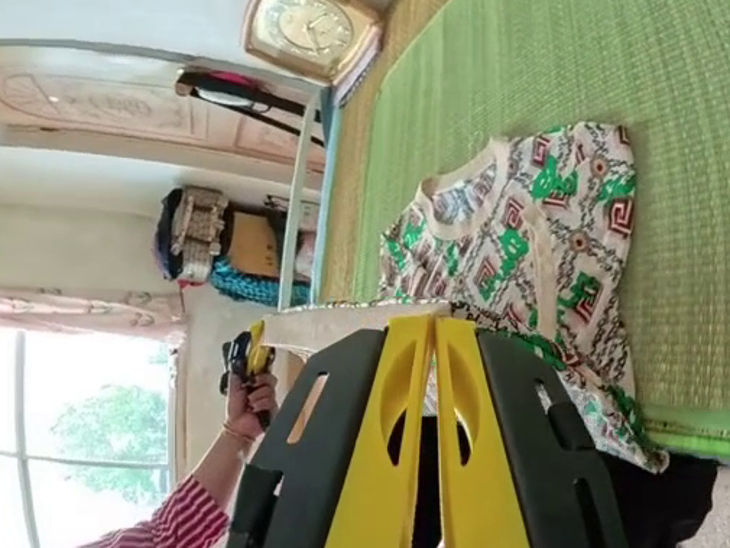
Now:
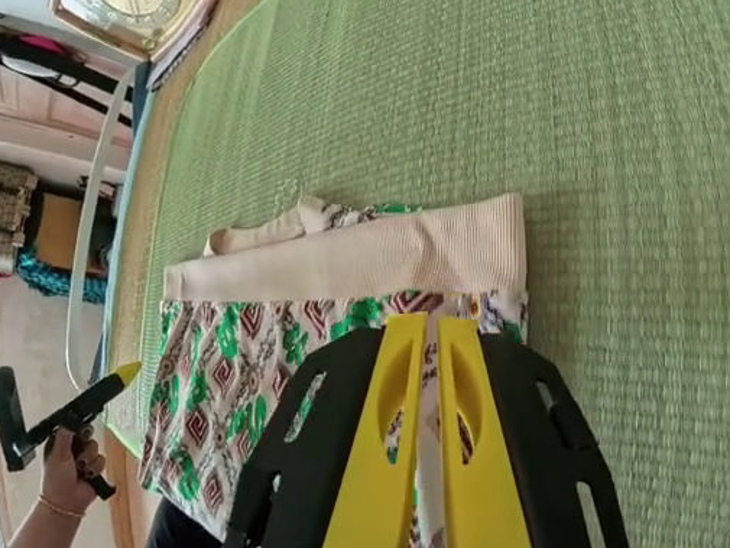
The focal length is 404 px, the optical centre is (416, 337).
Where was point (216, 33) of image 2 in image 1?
[391, 55]
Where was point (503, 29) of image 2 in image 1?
[597, 19]
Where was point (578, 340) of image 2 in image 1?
[662, 166]
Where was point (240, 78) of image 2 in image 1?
[425, 83]
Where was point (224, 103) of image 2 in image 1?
[414, 102]
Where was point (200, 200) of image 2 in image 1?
[405, 171]
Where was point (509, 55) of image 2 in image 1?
[603, 33]
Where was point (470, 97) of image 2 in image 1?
[586, 61]
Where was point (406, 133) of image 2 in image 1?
[553, 90]
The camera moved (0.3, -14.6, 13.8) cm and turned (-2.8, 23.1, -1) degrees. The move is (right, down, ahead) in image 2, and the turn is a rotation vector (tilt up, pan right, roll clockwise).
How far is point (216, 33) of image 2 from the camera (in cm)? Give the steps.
In image 1: (391, 55)
Lens distortion: too large to triangulate
Estimated depth ≈ 51.2 cm
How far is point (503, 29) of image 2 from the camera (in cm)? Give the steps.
In image 1: (597, 19)
Lens distortion: too large to triangulate
Estimated depth ≈ 20.5 cm
